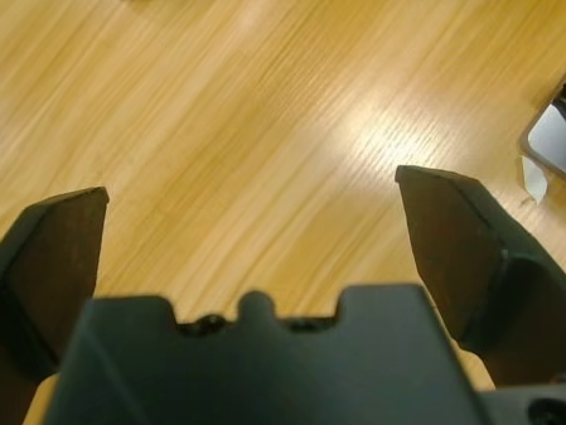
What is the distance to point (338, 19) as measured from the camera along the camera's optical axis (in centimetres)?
29.4

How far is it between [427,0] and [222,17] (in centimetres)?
15.9

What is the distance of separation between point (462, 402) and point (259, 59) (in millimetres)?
285

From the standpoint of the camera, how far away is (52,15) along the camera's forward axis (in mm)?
288

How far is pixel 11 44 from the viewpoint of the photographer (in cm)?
28.6

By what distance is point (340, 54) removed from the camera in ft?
0.957

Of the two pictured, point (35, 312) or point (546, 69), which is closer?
point (35, 312)

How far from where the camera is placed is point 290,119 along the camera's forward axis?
288 millimetres

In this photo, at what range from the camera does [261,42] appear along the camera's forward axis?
291 millimetres

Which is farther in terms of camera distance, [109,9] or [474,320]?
[109,9]

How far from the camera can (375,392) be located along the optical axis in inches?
1.80

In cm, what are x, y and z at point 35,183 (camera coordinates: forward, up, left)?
(27.9, 2.3, 19.3)

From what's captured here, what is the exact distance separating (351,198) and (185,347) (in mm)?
245

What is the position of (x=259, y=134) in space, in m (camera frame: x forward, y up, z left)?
(0.286, 0.060, 0.019)

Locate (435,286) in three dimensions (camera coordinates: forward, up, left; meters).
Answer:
(0.104, -0.020, -0.041)

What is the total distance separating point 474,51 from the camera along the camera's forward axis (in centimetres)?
29.5

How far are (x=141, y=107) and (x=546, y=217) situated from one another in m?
0.314

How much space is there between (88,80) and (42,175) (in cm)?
8.4

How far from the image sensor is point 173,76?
0.287m

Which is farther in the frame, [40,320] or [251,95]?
[251,95]

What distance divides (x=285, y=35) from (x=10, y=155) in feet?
0.773
